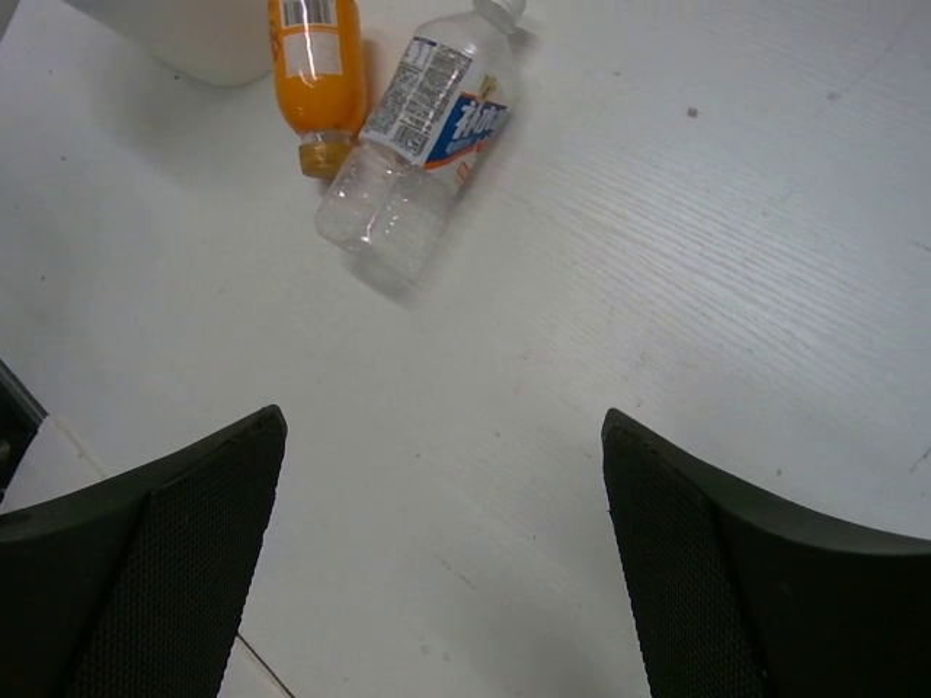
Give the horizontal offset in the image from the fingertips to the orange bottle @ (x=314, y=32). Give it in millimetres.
left 96 millimetres
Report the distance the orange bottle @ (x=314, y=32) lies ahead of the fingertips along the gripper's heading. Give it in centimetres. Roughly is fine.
32 centimetres
